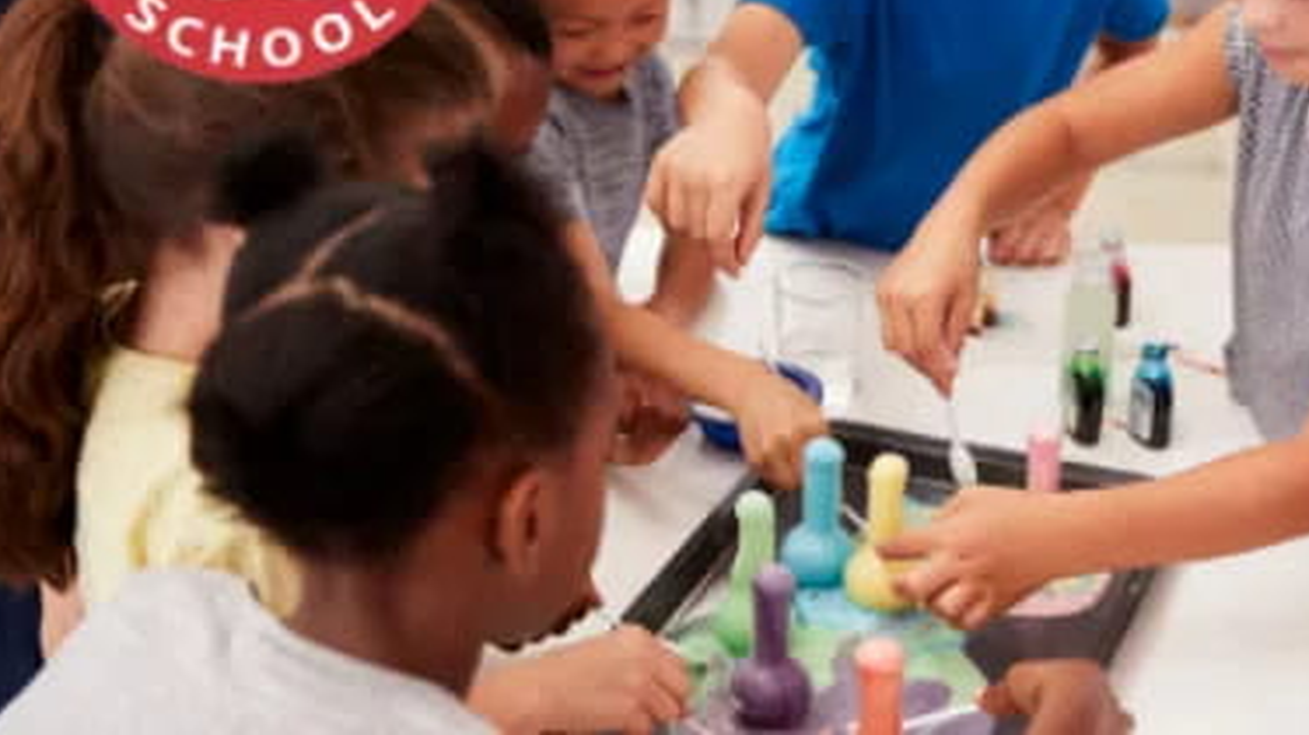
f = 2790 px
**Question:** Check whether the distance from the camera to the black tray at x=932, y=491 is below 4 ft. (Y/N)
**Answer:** N

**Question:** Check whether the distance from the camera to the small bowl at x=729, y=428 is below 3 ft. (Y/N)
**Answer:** N

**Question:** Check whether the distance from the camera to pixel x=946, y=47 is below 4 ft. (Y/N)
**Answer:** N

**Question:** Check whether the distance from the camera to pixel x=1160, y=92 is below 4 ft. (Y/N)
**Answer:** N

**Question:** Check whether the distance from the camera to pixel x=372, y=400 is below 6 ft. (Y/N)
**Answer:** Y

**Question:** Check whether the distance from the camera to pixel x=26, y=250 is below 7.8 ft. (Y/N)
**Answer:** Y

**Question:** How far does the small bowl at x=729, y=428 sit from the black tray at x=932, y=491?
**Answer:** About 0.5 ft

